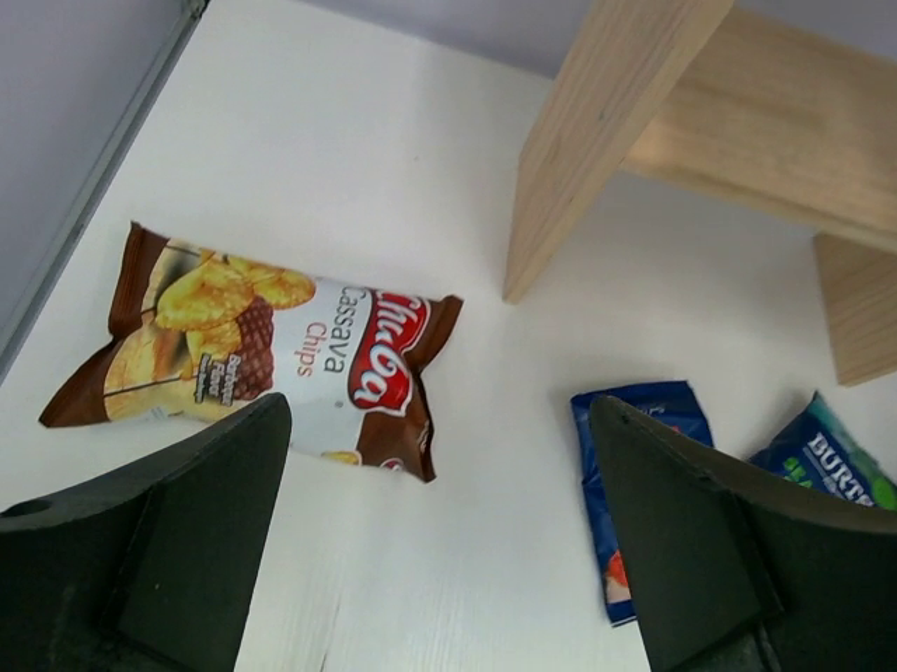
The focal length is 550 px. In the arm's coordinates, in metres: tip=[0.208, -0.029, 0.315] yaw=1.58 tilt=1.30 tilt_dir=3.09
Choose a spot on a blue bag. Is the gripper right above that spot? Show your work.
Blue bag: pixel (670, 402)
Where the gripper would land: (363, 528)
Offset right in the picture ≈ 0.263 m
Offset up in the picture ≈ 0.112 m
Picture right, in the arm's axes = (cos(yaw), sin(yaw)) = (cos(1.58), sin(1.58)) = (-0.009, 1.000)
Picture up, in the arm's axes = (-sin(yaw), cos(yaw)) = (-1.000, -0.009)
Move = offset right · picture right + offset up · picture up = 0.263 · (-0.009, 1.000) + 0.112 · (-1.000, -0.009) = (-0.114, 0.262) m
Goal = tip + move = (0.208, -0.029) + (-0.114, 0.262) = (0.094, 0.233) m
Distance to move = √((-0.114)² + 0.262²) = 0.286 m
Lined up (within 0.02 m)? 0.286 ≥ 0.02, so no
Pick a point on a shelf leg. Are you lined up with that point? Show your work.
Shelf leg: pixel (634, 48)
Where the gripper would land: (363, 528)
Offset right in the picture ≈ 0.127 m
Offset up in the picture ≈ 0.258 m
Picture right, in the arm's axes = (cos(yaw), sin(yaw)) = (cos(1.58), sin(1.58)) = (-0.009, 1.000)
Picture up, in the arm's axes = (-sin(yaw), cos(yaw)) = (-1.000, -0.009)
Move = offset right · picture right + offset up · picture up = 0.127 · (-0.009, 1.000) + 0.258 · (-1.000, -0.009) = (-0.259, 0.125) m
Goal = tip + move = (0.208, -0.029) + (-0.259, 0.125) = (-0.051, 0.096) m
Distance to move = √((-0.259)² + 0.125²) = 0.288 m
Lined up (within 0.02 m)? 0.288 ≥ 0.02, so no
